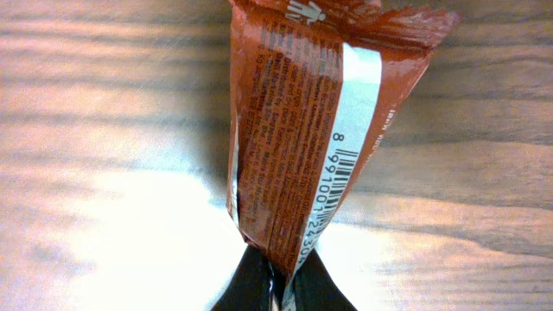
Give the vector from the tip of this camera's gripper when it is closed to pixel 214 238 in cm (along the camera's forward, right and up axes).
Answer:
(1.2, -2.2, 0.3)

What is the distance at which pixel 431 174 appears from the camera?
3.97 inches

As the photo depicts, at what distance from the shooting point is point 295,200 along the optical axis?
0.072 m

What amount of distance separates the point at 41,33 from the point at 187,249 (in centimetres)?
8.6

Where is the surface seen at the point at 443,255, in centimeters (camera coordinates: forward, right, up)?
(11.2, 6.8, -4.1)

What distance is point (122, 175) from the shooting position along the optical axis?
0.098m

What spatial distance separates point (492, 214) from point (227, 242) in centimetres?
10.2

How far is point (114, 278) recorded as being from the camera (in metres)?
0.112

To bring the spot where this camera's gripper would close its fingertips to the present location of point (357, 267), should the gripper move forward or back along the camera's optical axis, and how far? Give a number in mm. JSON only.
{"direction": "forward", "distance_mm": 18}

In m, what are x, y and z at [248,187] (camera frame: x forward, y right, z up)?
(0.077, -0.007, -0.009)

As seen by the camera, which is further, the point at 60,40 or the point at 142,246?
the point at 142,246

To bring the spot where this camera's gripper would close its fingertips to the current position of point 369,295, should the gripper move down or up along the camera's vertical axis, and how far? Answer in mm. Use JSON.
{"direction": "down", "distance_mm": 24}

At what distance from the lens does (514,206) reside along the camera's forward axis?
0.347 feet

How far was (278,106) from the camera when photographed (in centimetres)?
6.8

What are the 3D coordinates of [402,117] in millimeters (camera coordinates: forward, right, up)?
(94, 43, 12)

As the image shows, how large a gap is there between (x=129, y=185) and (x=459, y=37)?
0.395 feet

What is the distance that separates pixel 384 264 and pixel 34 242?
0.136 metres

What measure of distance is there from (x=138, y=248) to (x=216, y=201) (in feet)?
0.121

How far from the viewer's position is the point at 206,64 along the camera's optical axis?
88mm

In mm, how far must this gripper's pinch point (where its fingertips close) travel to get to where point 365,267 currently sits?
42

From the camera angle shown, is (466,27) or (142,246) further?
(142,246)

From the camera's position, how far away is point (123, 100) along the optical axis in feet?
0.298

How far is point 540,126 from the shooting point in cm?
9.7

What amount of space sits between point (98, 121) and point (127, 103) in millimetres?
12
